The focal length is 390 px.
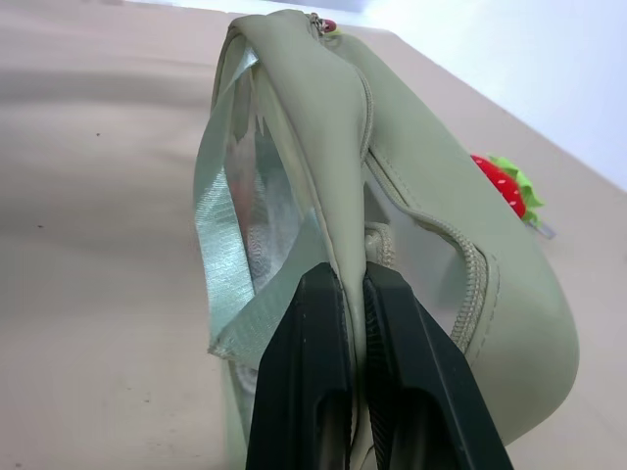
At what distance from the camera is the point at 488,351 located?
0.083 meters

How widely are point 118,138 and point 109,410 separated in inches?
9.39

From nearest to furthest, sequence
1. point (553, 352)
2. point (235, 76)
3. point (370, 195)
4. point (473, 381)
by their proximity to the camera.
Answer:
point (473, 381) < point (553, 352) < point (370, 195) < point (235, 76)

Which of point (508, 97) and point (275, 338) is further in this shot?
point (508, 97)

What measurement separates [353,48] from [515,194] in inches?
10.91

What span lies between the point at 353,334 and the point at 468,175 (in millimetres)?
71

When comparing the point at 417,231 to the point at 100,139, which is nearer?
the point at 417,231

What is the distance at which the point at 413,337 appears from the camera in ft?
0.218

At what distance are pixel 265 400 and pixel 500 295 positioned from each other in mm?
56

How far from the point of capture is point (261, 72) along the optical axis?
159mm

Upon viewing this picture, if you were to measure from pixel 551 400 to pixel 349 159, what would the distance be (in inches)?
3.14

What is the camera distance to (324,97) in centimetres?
12.4

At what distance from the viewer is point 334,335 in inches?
2.62

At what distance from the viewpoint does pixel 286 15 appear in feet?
0.539

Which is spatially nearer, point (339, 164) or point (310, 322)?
point (310, 322)

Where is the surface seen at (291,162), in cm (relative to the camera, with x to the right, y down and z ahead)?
(-0.6, -2.3, 12.0)

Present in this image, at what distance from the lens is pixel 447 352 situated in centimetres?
6.6

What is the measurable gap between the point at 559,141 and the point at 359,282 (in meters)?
0.653

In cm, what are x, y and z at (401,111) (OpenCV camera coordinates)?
(3.2, -4.3, 13.3)

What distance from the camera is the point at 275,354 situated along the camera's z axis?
0.066 m

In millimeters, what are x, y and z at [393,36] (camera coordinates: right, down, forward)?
(184, -443, 845)

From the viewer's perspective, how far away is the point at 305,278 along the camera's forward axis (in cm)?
8.0

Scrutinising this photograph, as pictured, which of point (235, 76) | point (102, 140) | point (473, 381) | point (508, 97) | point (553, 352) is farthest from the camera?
point (508, 97)
